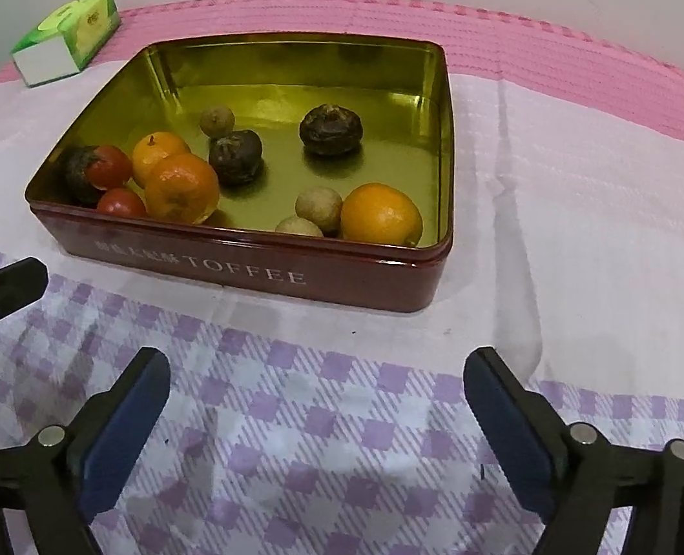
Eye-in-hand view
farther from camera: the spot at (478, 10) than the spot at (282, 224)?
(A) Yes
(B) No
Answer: A
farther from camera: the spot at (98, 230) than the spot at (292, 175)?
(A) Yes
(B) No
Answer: B
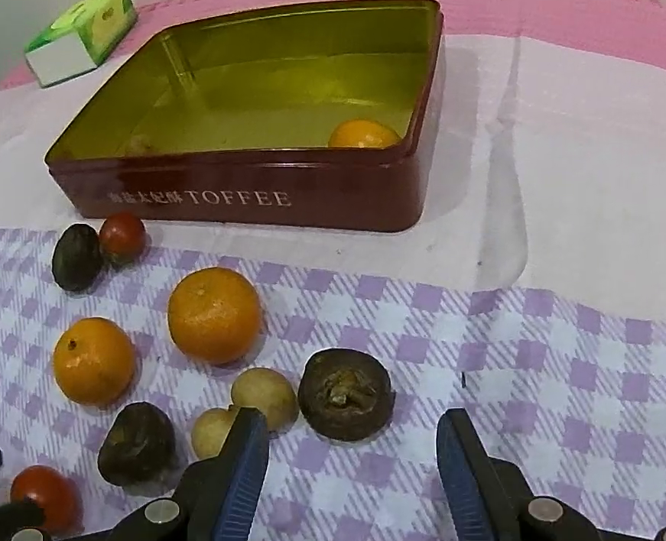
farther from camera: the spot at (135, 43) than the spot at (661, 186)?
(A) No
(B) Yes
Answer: B
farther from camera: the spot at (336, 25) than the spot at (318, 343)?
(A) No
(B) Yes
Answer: B
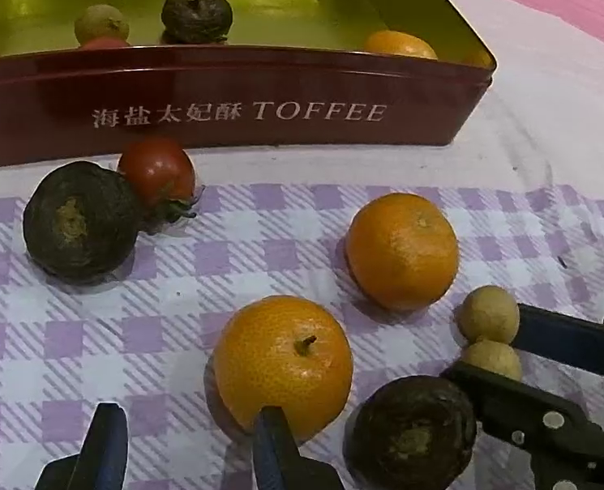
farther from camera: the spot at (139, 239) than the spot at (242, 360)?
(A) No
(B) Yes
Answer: B
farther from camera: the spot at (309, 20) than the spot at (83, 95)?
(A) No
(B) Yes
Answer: B
